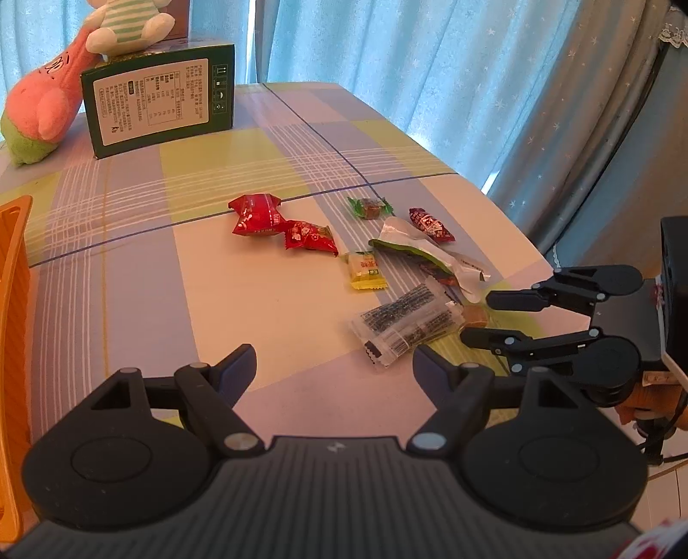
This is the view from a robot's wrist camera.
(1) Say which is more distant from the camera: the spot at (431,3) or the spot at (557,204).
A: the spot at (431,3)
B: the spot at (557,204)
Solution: B
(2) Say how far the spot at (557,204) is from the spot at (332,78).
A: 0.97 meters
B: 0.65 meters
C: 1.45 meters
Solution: A
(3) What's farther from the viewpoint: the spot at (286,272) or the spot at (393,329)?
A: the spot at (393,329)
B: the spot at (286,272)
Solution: B
